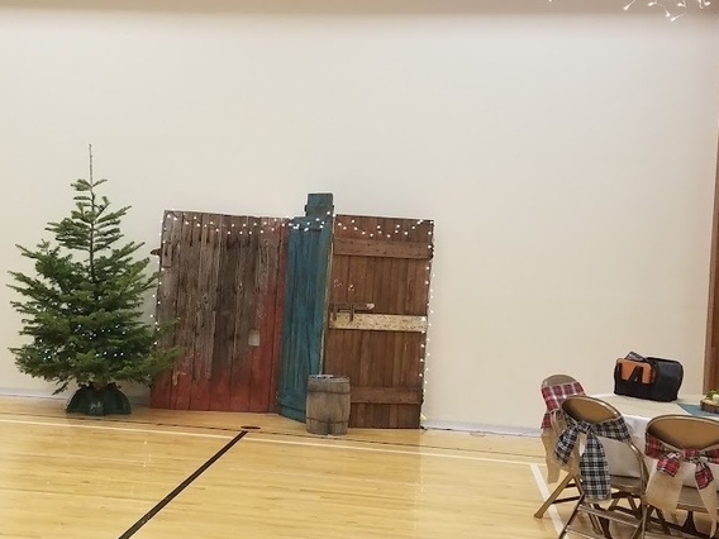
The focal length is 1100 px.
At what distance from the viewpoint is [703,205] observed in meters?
9.69

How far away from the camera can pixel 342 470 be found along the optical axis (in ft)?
25.5

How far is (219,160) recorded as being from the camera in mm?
10072

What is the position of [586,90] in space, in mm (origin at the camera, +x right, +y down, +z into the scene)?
(1948, -1552, 9721)

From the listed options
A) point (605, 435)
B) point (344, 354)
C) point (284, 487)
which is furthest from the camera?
point (344, 354)

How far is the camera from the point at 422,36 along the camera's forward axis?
9.85 metres

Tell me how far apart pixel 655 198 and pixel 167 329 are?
435 cm

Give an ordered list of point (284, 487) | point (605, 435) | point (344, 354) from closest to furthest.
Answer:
1. point (605, 435)
2. point (284, 487)
3. point (344, 354)

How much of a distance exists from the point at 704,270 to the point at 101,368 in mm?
5174

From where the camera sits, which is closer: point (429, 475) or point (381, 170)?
point (429, 475)

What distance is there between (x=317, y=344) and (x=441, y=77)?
2.61 metres

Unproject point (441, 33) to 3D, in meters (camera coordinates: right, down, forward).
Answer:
(0.71, -2.09, 9.83)

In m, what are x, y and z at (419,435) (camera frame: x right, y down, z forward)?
(0.49, 1.39, 9.40)

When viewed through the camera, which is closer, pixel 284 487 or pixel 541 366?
pixel 284 487

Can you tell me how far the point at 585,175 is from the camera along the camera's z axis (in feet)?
32.0

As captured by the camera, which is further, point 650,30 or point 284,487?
point 650,30

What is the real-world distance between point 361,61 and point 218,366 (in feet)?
9.97

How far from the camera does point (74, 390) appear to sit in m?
10.2

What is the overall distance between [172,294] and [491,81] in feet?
11.2

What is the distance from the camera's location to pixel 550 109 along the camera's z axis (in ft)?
32.0

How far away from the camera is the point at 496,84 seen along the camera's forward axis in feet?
32.1

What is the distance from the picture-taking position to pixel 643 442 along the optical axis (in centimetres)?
588

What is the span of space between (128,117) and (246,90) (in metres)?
1.14
